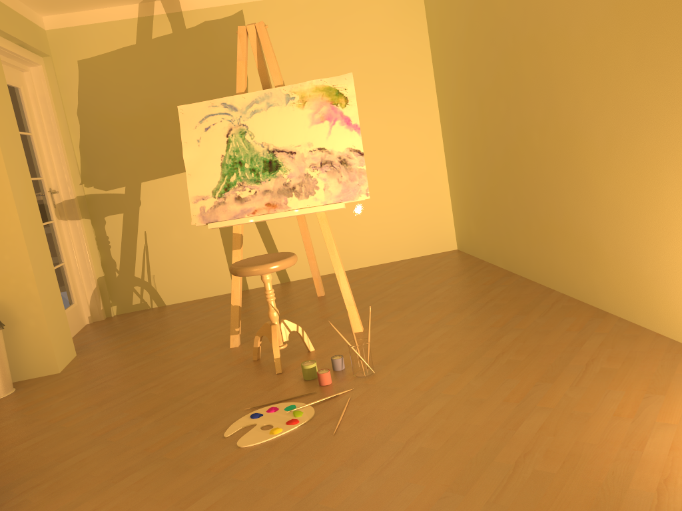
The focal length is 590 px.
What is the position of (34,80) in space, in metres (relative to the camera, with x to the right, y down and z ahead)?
(-2.32, -1.33, 4.49)

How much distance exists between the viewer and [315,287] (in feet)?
14.2

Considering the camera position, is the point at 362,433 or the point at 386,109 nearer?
the point at 362,433

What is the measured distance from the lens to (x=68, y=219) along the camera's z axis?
467 centimetres

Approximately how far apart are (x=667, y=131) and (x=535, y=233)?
1.38 meters

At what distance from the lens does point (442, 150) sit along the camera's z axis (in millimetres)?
5112

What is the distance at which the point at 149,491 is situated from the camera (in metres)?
2.01

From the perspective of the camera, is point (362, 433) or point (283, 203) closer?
point (362, 433)

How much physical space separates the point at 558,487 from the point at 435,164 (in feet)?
12.3

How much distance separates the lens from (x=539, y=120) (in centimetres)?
334

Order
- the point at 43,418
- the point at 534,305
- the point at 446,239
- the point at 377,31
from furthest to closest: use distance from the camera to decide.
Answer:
the point at 446,239, the point at 377,31, the point at 534,305, the point at 43,418

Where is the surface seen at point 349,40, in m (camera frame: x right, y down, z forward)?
(0.07, -1.77, 4.87)

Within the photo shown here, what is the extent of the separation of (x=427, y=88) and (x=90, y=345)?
3334 mm

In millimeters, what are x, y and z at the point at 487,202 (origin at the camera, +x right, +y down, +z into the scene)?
(1078, -390, 4356)

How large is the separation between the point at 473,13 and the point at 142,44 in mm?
2542

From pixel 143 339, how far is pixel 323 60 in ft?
8.62

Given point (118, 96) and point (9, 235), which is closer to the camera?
point (9, 235)

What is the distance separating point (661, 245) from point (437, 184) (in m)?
2.76

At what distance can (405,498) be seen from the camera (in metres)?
1.73

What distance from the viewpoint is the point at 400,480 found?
1826 mm

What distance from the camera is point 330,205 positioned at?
10.9ft

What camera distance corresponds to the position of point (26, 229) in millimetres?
3473

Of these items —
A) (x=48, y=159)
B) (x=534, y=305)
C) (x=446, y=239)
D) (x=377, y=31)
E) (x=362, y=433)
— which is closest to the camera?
(x=362, y=433)
